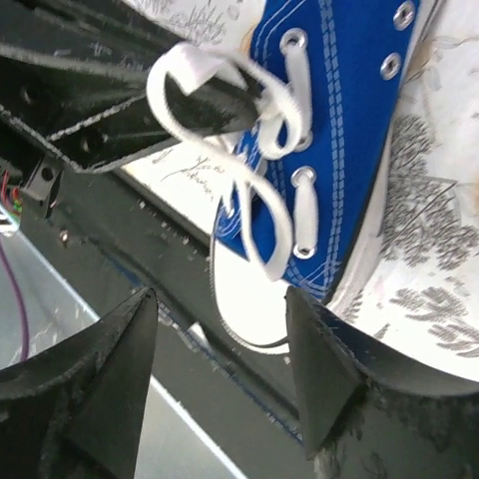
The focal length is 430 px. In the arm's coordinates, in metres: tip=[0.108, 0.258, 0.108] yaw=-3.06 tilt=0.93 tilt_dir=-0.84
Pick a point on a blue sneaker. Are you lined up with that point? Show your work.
Blue sneaker: pixel (298, 215)
Spot straight below the gripper: (305, 266)
Offset right in the image ≈ 0.000 m
Offset up in the image ≈ 0.024 m
Image right, in the arm's axes = (cos(yaw), sin(yaw)) = (cos(-3.06), sin(-3.06)) = (-0.997, -0.082)
Image up, in the arm's axes = (-sin(yaw), cos(yaw)) = (0.082, -0.997)
Move = offset right × image right + offset up × image up = 0.000 × (-0.997, -0.082) + 0.024 × (0.082, -0.997) = (0.002, -0.024) m
Target = tip + move = (0.108, 0.258) + (0.002, -0.024) = (0.110, 0.234) m
Length of the move = √(0.002² + (-0.024)²) = 0.024 m
Lined up (within 0.02 m)? 0.024 ≥ 0.02, so no
